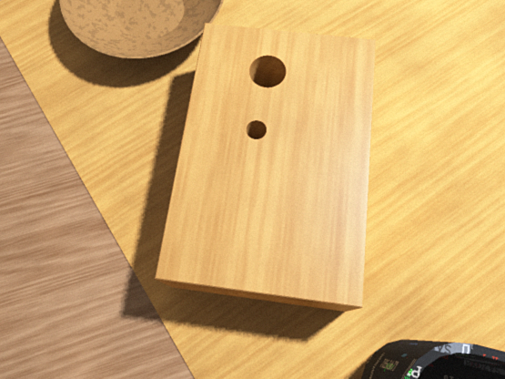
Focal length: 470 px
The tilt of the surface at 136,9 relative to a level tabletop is 0 deg.
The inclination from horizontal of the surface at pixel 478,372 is 0 deg.
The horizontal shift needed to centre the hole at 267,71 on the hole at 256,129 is 0.037 meters.
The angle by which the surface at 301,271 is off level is 0 deg.
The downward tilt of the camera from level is 74 deg.
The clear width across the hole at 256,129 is 0.011 meters.
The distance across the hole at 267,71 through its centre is 0.021 meters.
